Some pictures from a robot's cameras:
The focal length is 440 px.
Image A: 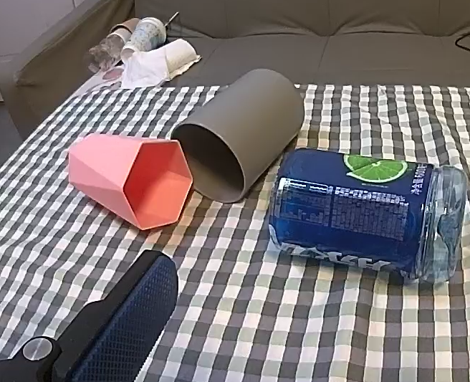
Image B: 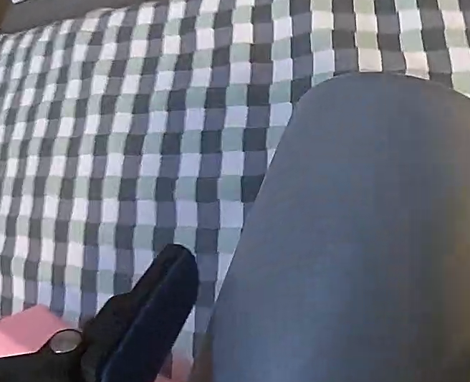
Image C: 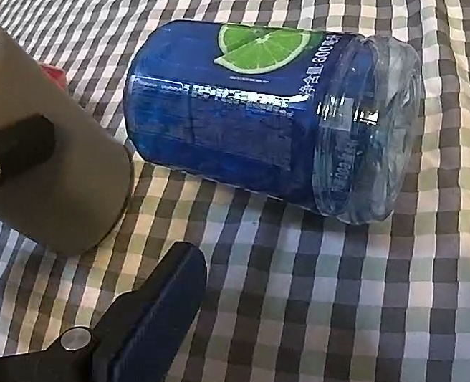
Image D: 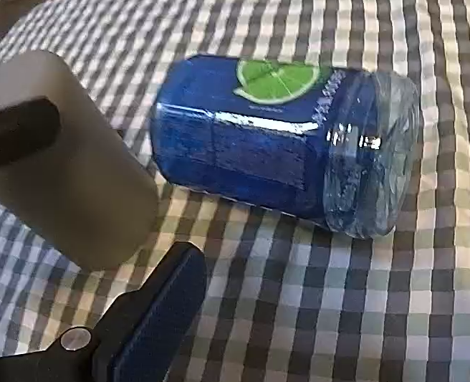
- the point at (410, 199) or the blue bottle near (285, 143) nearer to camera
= blue bottle near (285, 143)
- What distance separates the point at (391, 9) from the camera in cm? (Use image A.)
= 101
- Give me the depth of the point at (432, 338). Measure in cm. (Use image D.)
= 16
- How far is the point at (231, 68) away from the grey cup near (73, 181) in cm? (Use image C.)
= 9
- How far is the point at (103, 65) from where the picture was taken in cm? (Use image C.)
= 29
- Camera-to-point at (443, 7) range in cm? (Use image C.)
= 21
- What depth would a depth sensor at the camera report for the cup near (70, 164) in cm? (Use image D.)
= 18
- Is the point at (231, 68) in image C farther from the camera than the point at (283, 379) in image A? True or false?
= False.
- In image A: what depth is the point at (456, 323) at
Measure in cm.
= 22
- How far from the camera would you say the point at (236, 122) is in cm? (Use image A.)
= 32
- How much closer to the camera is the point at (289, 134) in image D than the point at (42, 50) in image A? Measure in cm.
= 79
